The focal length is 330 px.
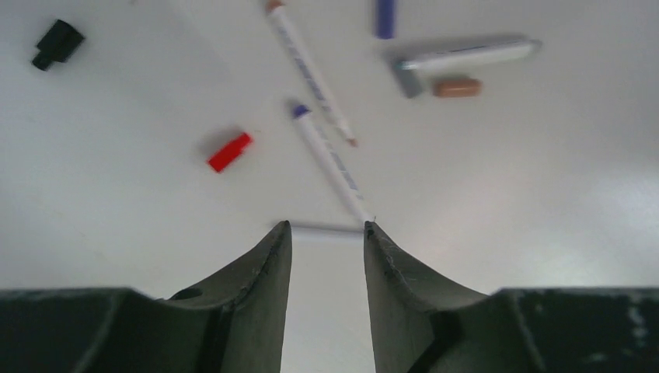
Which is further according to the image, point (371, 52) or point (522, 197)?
point (522, 197)

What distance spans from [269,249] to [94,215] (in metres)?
0.199

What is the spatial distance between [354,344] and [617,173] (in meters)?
0.263

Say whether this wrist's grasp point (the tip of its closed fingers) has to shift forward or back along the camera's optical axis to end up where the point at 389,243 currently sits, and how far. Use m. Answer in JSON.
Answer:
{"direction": "back", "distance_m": 0.036}

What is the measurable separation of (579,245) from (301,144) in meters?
0.254

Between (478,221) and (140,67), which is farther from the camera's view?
(478,221)

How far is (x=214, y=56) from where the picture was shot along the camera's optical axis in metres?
0.227

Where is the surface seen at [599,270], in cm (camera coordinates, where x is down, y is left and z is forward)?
(7.4, -23.8, 29.3)

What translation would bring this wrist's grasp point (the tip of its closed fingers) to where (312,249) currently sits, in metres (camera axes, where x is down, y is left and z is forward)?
(0.030, 0.013, 0.110)

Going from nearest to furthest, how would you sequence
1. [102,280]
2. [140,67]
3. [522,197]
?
[140,67], [102,280], [522,197]

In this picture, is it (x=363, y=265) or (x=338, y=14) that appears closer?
(x=338, y=14)

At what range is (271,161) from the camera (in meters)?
0.244

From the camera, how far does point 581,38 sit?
0.252 meters

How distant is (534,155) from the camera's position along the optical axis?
10.46 inches

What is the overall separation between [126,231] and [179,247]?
0.039 meters

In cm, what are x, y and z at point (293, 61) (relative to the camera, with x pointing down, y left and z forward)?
(-8.9, 2.7, 23.3)

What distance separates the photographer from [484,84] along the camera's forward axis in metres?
0.251

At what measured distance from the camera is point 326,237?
25.6 centimetres

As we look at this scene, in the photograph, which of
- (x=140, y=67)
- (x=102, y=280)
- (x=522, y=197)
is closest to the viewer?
(x=140, y=67)

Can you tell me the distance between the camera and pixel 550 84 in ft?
0.841

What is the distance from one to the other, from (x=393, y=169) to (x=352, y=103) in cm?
5.9

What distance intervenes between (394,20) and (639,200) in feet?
0.855

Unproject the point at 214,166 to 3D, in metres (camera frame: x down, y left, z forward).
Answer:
(-0.015, 0.080, 0.229)

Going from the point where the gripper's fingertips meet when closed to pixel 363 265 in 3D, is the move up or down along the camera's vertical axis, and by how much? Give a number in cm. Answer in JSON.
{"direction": "down", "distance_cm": 4.4}

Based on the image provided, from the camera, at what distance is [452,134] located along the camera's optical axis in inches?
10.04

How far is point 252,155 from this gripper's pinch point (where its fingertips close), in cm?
11.6

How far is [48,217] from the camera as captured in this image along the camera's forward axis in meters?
0.235
